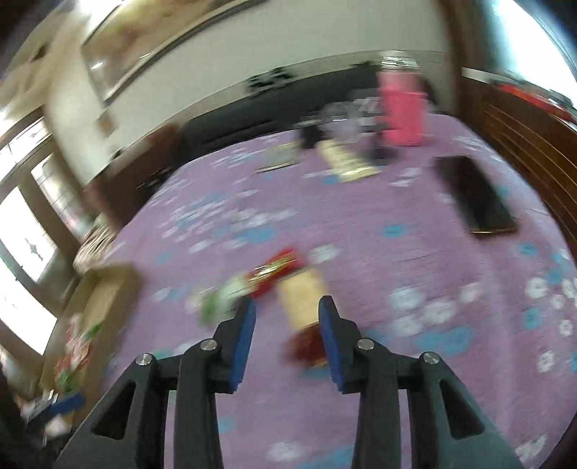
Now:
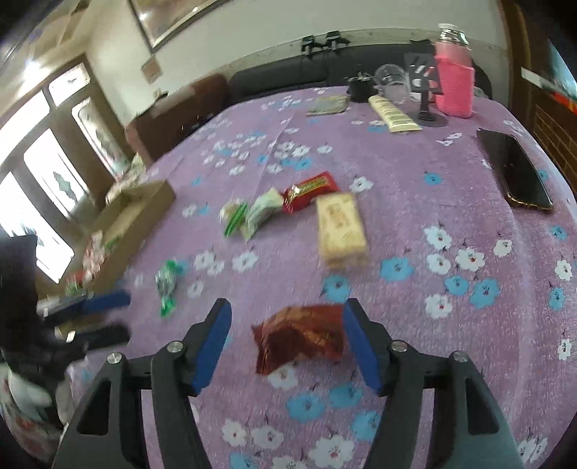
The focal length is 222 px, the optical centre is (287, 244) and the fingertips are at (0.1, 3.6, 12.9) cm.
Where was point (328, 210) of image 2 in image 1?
[296, 291]
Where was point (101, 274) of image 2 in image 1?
[90, 363]
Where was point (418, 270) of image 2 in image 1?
[389, 338]
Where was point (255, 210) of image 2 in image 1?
[226, 300]
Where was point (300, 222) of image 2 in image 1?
[270, 307]
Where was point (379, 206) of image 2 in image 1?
[345, 276]
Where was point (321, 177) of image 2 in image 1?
[284, 253]
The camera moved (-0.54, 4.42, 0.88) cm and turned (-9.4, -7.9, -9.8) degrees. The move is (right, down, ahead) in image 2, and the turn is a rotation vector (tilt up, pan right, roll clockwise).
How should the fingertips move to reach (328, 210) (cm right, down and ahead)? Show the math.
Same point in image 1: (296, 291)
Lens distortion: small
Without the rotation = (296, 291) rotated by (9.4, 7.9, 9.8) degrees = (321, 258)
Shift in y = 258 − 210 = 48 px
Pixels from centre = 258 − 244 = 14 px
Depth = (focal length × move down − pixels from centre × move ahead) / shift = (222 × 4.42 − 14 × 0.88) / 48 = (981.24 − 12.32) / 48 = 968.92 / 48 = 20.2 cm
Right of the camera = (x − centre x) × depth / focal length = (328 − 287) × 20.2 / 222 = 3.7 cm
Down from the camera = (y − centre y) × depth / focal length = (210 − 244) × 20.2 / 222 = -3.1 cm
Offset = (right, down, depth) − fingertips = (3.7, -3.1, 20.2) − (0.1, 3.6, 12.9) = (3.6, -6.7, 7.3) cm
Between the fingers? no
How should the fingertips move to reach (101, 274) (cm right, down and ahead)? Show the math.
Same point in image 1: (90, 363)
Lens distortion: too large to triangulate
Depth ≈ 21.7 cm
Right of the camera ≈ -24.9 cm
Down from the camera ≈ 4.0 cm
Offset = (right, down, depth) − fingertips = (-24.9, 4.0, 21.7) − (0.1, 3.6, 12.9) = (-25.0, 0.4, 8.8) cm
Between the fingers? no
